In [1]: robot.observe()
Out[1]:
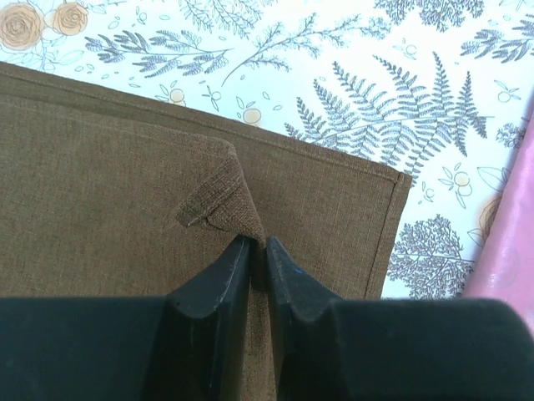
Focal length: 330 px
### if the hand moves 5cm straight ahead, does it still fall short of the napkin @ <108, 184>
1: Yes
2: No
1

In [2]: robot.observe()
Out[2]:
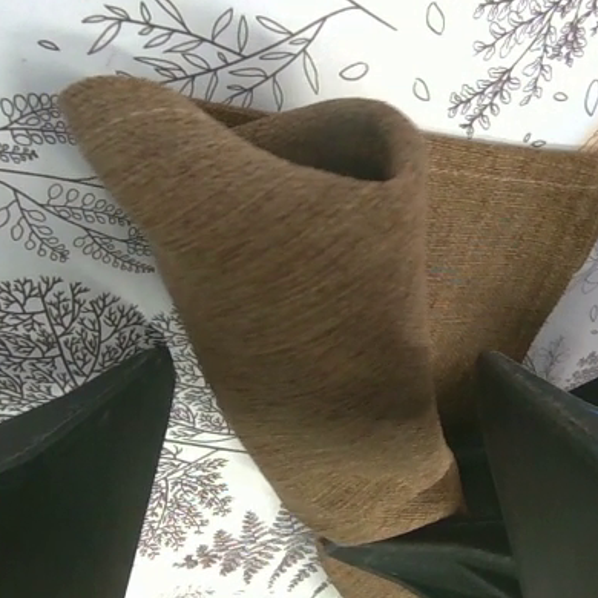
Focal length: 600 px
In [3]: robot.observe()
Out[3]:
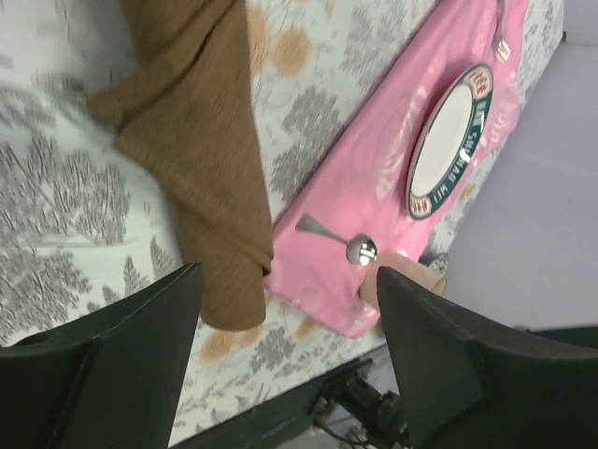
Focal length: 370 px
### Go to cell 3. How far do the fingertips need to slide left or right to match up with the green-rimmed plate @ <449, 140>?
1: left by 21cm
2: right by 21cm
2

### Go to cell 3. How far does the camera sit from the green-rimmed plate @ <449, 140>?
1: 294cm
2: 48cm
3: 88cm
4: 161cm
2

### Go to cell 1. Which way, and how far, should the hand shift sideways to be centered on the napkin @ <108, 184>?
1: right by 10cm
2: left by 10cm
2

